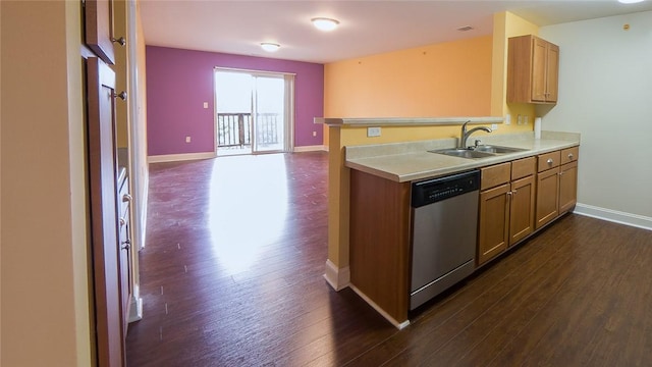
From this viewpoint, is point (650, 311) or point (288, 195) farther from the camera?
point (288, 195)

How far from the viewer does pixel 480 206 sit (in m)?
2.40

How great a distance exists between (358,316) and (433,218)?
719 millimetres

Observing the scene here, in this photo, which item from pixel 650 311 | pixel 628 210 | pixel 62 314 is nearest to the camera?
pixel 62 314

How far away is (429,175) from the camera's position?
1996 millimetres

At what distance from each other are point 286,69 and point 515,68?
6064mm

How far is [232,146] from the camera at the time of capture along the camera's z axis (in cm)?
1020

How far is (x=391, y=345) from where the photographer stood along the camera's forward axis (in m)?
1.85

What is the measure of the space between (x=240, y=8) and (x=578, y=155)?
4303 mm

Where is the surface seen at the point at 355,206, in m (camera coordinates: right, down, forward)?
(0.19, 0.15, 2.30)

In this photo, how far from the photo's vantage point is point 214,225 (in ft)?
11.9

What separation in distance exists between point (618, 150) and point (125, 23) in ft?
15.5

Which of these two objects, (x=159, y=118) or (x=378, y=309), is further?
(x=159, y=118)

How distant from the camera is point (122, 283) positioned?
4.55 ft

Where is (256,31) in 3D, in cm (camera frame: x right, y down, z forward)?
(-107, -233, 551)

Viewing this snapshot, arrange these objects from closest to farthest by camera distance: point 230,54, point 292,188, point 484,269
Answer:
point 484,269
point 292,188
point 230,54

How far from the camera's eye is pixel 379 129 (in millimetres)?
2445

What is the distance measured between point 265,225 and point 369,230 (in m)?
1.73

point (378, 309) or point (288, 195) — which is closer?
point (378, 309)

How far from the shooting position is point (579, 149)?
4152 millimetres

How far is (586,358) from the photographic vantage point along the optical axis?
175 centimetres

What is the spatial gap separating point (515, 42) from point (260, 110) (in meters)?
6.32

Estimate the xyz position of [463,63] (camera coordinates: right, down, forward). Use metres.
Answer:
(2.29, -2.00, 6.00)
